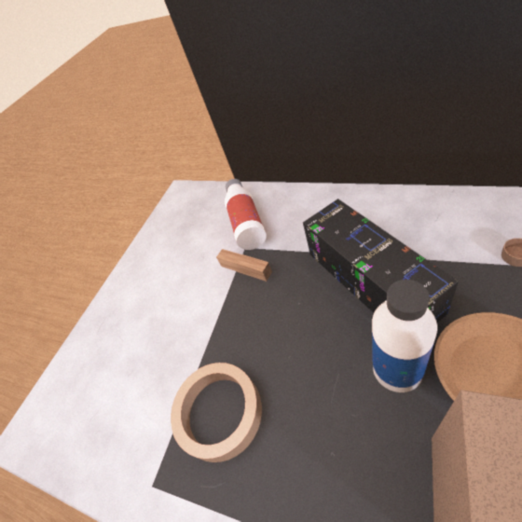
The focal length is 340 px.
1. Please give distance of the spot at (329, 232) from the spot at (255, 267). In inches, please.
4.7 inches.
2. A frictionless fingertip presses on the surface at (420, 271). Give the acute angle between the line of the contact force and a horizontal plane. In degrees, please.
90 degrees.
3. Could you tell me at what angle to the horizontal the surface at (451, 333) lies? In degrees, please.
56 degrees.
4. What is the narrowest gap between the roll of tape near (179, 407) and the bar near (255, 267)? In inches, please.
5.3 inches.
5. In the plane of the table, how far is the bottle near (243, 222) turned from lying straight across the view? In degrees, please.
75 degrees.
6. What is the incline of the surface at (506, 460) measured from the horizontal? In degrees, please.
0 degrees.
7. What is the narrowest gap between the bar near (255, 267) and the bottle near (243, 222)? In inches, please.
0.6 inches.
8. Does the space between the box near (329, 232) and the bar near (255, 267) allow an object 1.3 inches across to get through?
Yes.
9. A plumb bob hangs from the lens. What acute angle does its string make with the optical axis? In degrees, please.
41 degrees.
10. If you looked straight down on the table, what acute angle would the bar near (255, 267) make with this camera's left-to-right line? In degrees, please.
30 degrees.
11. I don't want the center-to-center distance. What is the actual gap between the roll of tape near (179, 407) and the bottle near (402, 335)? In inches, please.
5.2 inches.
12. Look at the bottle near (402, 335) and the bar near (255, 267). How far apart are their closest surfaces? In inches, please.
7.1 inches.
